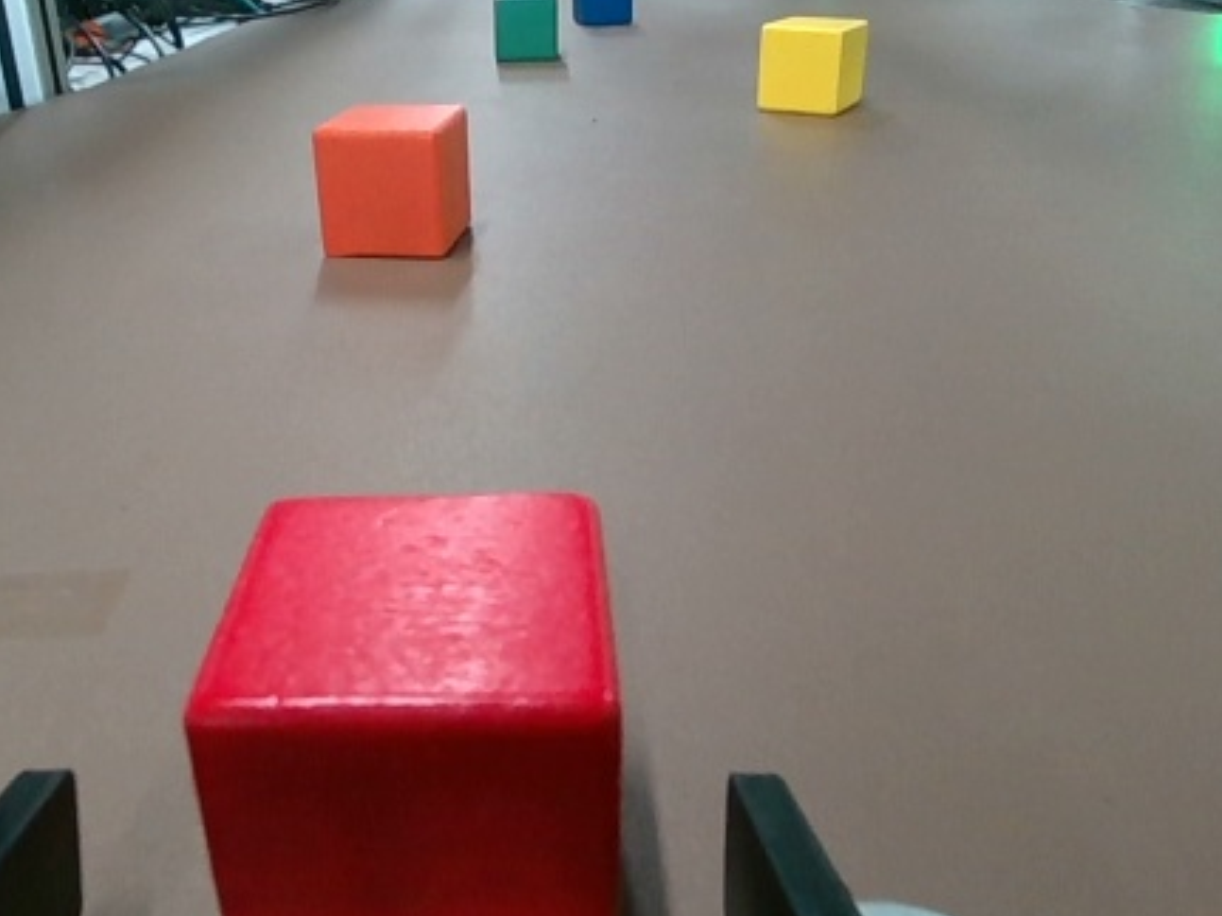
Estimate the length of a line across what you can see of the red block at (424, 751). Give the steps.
Actual size ≈ 4.8 cm
Endpoints: (191, 751), (619, 751)
Apparent size = 619 − 191 = 428 px
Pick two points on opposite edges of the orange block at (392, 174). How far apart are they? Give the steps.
Actual size ≈ 5.7 cm
Endpoints: (392, 106), (392, 256)
Apparent size = 256 − 106 = 150 px
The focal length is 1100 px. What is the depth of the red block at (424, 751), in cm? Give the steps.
Depth = focal length × actual size ÷ apparent size = 1100 × 4.8 ÷ 428 = 12.3 cm
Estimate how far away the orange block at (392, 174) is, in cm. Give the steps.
Depth = focal length × actual size ÷ apparent size = 1100 × 5.7 ÷ 150 = 41.8 cm
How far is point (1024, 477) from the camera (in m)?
0.255
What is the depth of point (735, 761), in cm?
17.7
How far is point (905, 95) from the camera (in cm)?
68.5
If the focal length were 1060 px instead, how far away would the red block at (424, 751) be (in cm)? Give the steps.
Depth = focal length × actual size ÷ apparent size = 1060 × 4.8 ÷ 428 = 11.9 cm
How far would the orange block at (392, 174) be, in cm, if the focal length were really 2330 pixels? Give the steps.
Depth = focal length × actual size ÷ apparent size = 2330 × 5.7 ÷ 150 = 88.5 cm
